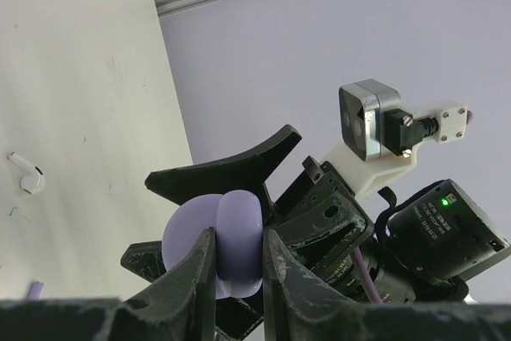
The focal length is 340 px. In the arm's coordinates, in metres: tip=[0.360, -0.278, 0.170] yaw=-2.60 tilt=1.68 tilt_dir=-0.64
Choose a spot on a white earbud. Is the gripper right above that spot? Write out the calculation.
White earbud: at (34, 182)
Going straight down, the gripper lands at: (186, 248)
Gap right in the picture ≈ -0.022 m
Gap up in the picture ≈ 0.097 m
Picture right, in the arm's axes = (cos(yaw), sin(yaw)) = (cos(-2.60), sin(-2.60)) = (-0.857, -0.516)
Picture up, in the arm's axes = (-sin(yaw), cos(yaw)) = (0.516, -0.857)
Move = gap right · picture right + gap up · picture up = -0.022 · (-0.857, -0.516) + 0.097 · (0.516, -0.857) = (0.069, -0.072) m
New position = tip + move = (0.360, -0.278) + (0.069, -0.072) = (0.429, -0.350) m
Distance to move = √(0.069² + (-0.072)²) = 0.100 m
Lined up (within 0.02 m)? 0.100 ≥ 0.02, so no
